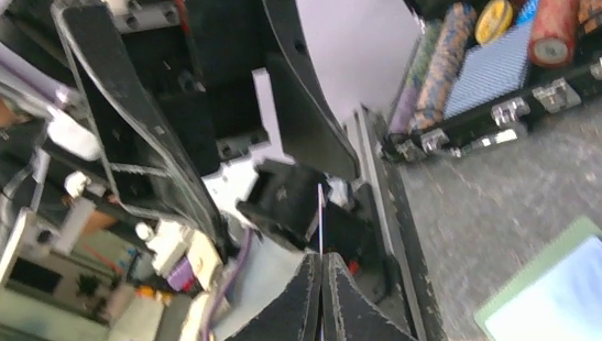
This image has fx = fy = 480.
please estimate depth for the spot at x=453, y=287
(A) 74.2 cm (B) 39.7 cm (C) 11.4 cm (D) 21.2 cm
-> B
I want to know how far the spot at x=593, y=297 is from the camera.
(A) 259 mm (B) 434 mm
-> A
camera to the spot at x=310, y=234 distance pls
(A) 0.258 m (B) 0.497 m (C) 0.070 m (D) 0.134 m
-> B
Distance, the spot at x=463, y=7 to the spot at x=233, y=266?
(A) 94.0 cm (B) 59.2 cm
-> B
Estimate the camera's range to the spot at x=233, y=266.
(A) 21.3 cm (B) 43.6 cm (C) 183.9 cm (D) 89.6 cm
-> D
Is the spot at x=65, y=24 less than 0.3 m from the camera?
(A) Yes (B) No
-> A
